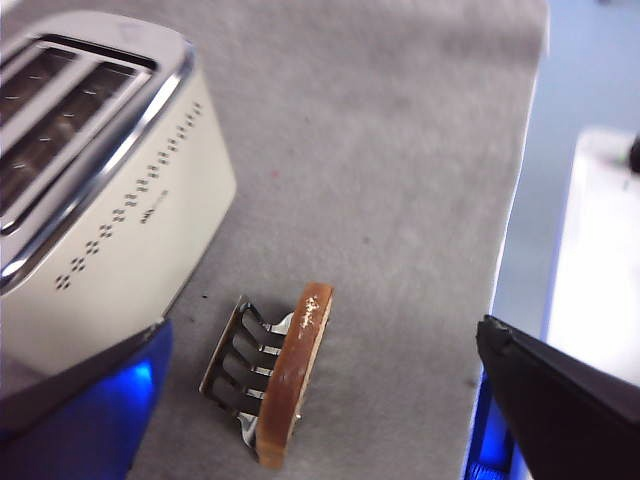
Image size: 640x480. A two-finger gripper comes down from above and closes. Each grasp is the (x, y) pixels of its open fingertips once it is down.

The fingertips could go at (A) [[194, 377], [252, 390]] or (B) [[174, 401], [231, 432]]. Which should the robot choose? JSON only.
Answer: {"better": "A", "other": "misses"}

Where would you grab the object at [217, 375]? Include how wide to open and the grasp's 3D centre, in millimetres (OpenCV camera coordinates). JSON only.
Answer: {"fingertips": [[199, 350], [245, 399]], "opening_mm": 62, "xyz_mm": [-90, 114, 390]}

